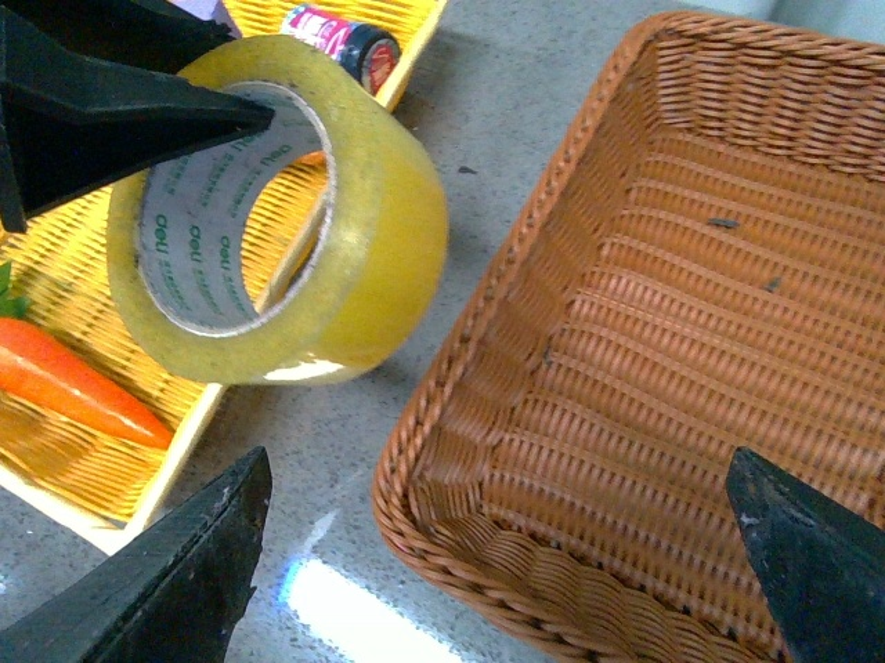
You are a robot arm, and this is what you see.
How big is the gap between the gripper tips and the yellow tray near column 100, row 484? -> around 266 millimetres
